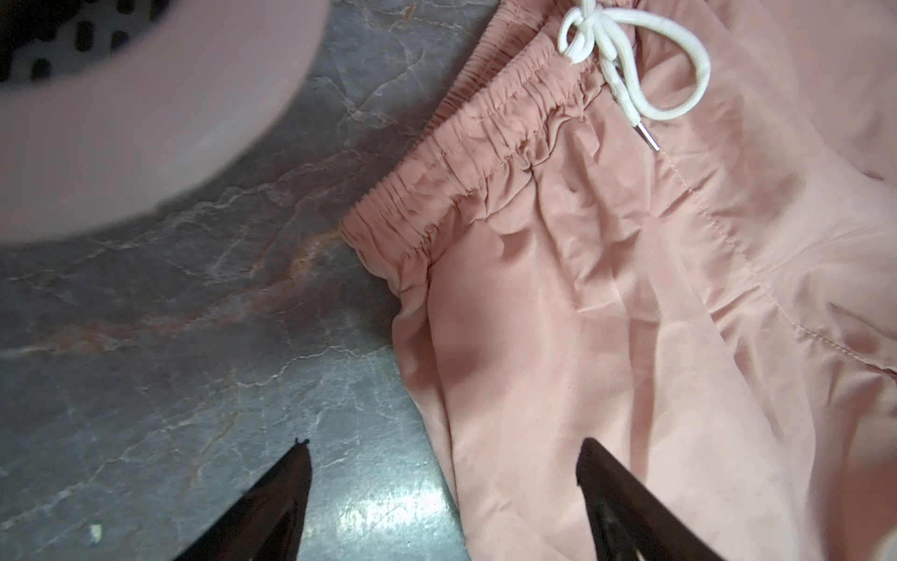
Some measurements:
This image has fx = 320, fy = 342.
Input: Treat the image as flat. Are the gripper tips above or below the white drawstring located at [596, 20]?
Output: below
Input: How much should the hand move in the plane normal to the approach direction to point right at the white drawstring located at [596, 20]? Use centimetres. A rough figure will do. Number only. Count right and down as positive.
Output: (+7, -12)
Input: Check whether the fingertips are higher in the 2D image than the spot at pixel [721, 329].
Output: no
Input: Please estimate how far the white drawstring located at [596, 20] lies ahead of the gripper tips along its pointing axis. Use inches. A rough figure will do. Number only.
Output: 5
